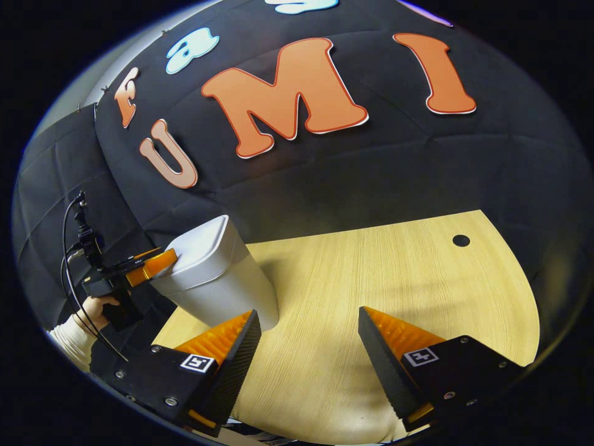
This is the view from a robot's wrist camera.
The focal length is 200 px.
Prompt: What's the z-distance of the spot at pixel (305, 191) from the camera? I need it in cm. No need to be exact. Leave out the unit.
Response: 56

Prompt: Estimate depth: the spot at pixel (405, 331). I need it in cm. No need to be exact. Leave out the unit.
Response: 9

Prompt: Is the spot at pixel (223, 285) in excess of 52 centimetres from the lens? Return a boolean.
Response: False

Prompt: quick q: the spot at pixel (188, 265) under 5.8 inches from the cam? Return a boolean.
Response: False

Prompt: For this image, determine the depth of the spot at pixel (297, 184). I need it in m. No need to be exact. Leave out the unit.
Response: 0.55

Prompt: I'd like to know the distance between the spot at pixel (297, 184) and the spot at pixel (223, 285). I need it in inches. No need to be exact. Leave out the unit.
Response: 14

